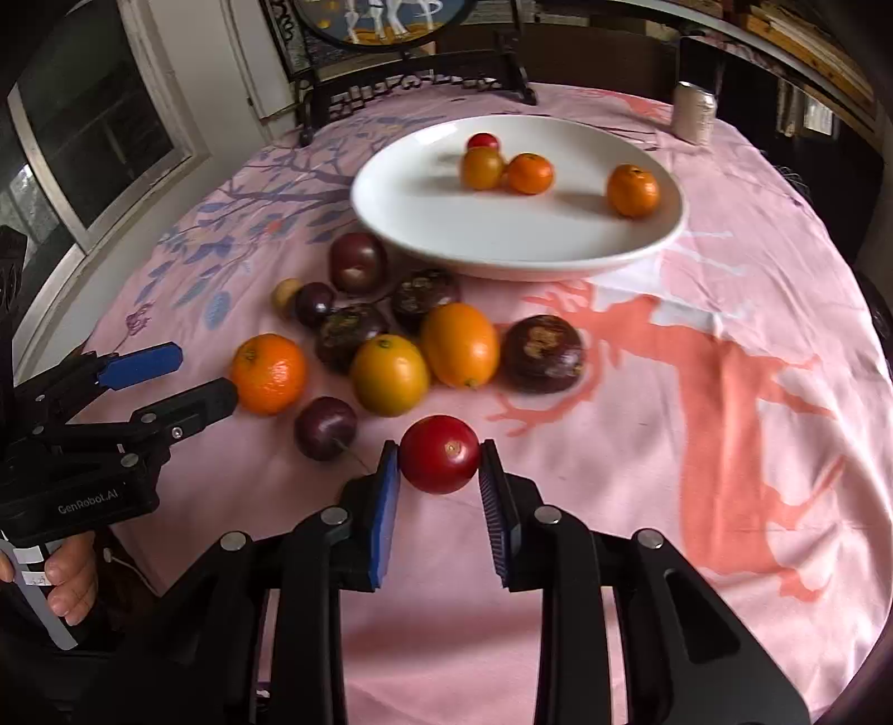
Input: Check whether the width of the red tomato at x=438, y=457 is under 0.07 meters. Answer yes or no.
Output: yes
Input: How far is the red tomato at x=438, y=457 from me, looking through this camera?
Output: roughly 0.108 meters
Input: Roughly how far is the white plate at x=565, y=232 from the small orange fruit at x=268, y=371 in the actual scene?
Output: roughly 0.201 meters
